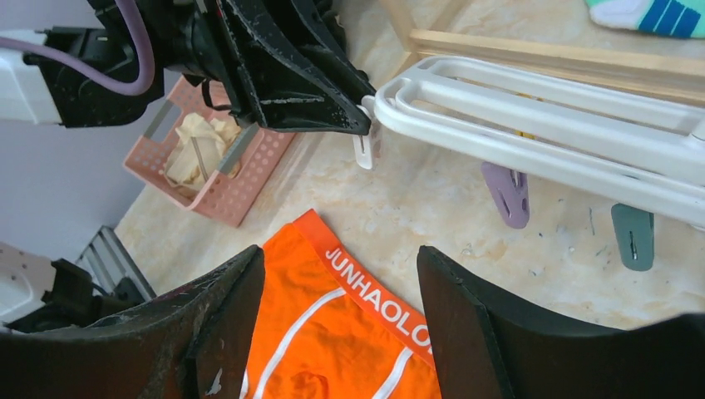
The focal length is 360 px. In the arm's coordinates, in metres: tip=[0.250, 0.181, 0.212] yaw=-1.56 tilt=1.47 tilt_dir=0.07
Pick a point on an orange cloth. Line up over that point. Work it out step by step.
Orange cloth: pixel (341, 344)
Where the gripper would land: (464, 341)
Gap right in the picture ≈ -0.112 m
Gap up in the picture ≈ 0.009 m
Picture right, in the arm's axes = (cos(yaw), sin(yaw)) = (cos(-1.56), sin(-1.56)) = (0.011, -1.000)
Picture up, in the arm's axes = (-sin(yaw), cos(yaw)) = (1.000, 0.011)
Move = gap right × picture right + gap up × picture up = -0.112 × (0.011, -1.000) + 0.009 × (1.000, 0.011) = (0.008, 0.112) m
Target = tip + move = (0.250, 0.181) + (0.008, 0.112) = (0.258, 0.293) m
Distance to move = √(0.008² + 0.112²) = 0.112 m
Lined up before the move (within 0.02 m)? 0.112 ≥ 0.02, so no
